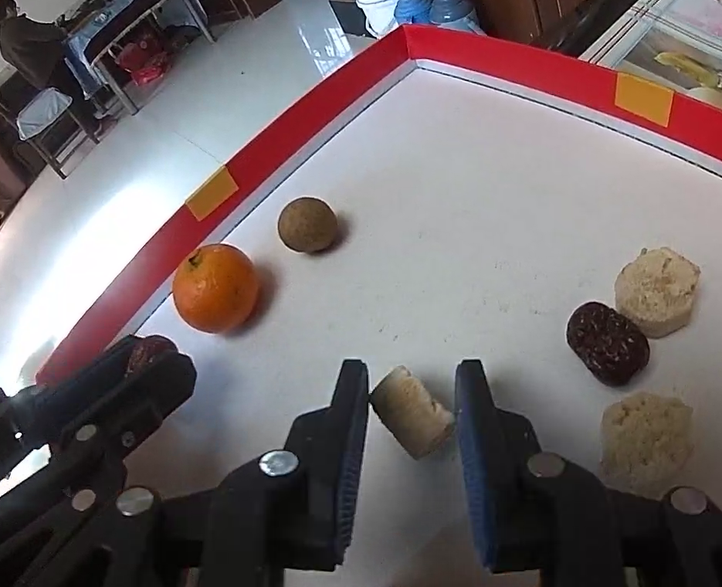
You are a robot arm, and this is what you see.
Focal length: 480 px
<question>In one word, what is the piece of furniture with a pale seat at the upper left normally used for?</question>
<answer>Sitting</answer>
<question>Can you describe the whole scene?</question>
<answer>Black gripper jaws reach over a white surface with a red border, with a pale, crumbly piece between the two nearest jaws. An orange fruit, a round brown item, a dark wrinkled date and more pale pieces lie around it. Beyond the border there is a shiny tiled floor, a table, a chair and part of a person.</answer>
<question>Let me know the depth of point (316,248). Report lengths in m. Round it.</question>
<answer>Approx. 0.18 m.</answer>
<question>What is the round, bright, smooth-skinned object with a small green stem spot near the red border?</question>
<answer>An orange or mandarin</answer>
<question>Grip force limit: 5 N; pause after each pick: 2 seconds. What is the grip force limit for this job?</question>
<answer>5 N</answer>
